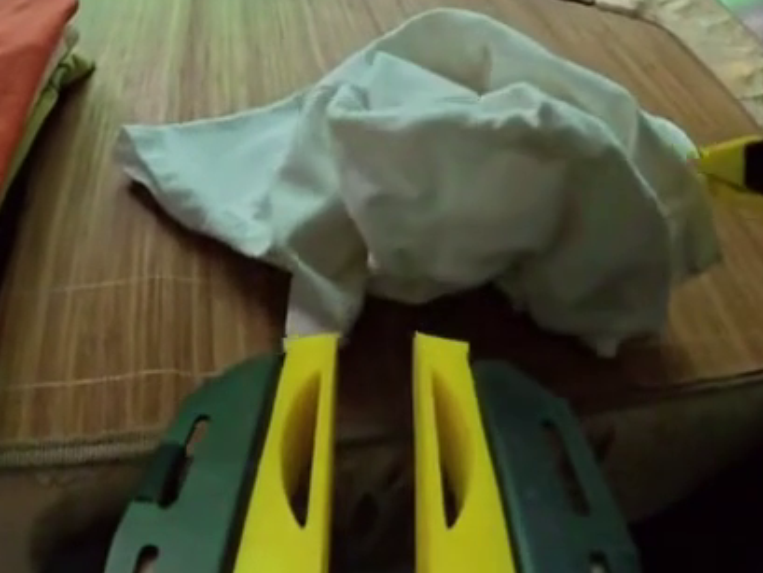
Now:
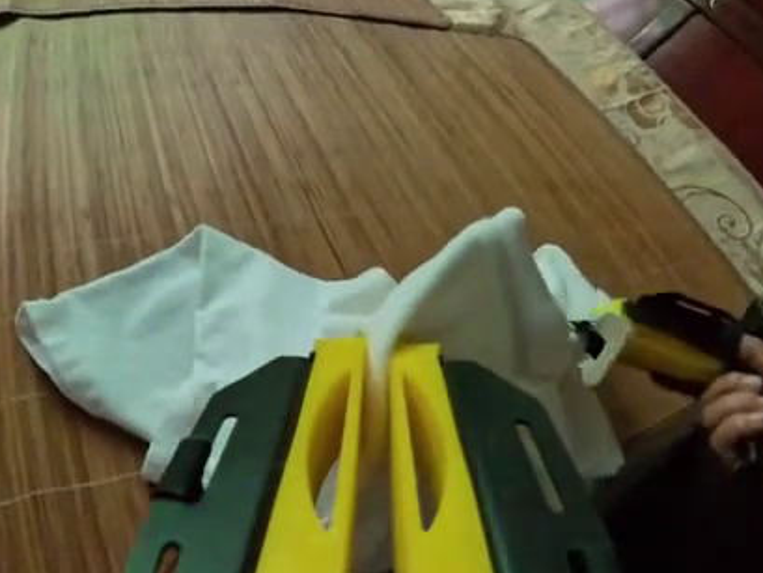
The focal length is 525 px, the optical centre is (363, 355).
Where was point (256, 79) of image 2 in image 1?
[410, 11]
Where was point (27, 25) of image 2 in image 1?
out of view
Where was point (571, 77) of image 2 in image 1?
[709, 64]
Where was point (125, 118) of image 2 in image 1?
[287, 20]
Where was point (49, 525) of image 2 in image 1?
[160, 307]
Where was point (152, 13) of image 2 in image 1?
out of view
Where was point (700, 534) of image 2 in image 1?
out of view
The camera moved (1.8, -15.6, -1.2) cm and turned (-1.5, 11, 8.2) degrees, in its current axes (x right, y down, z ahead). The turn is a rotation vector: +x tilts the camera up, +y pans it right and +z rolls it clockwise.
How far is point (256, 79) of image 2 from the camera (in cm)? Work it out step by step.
In image 1: (410, 11)
Lens distortion: too large to triangulate
Estimated depth ≈ 76.6 cm
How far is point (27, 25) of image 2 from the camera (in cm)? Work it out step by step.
In image 1: out of view, so can't triangulate
Estimated depth ≈ 68.3 cm
